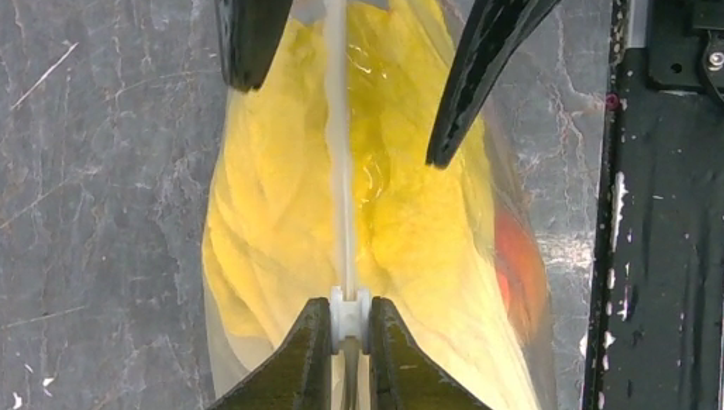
Range to point [423, 221]? Answer: 0.171 metres.
Range to point [141, 192]? Answer: 0.408 metres.
Range to point [426, 376]? Answer: 0.092 metres.
Range to point [188, 197]? Answer: 0.400 metres.
Range to point [688, 10]? Answer: 0.355 metres.
Range to point [416, 379]? Answer: 0.091 metres.
